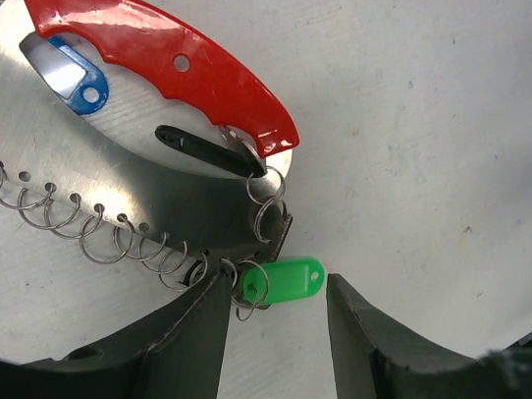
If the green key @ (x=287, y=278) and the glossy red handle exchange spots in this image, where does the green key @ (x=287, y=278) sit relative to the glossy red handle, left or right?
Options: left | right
left

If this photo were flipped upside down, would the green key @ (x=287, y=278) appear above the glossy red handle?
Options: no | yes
yes

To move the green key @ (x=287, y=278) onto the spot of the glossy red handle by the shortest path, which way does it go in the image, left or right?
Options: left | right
left

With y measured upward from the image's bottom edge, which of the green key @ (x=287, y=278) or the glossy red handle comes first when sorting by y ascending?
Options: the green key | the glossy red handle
the green key

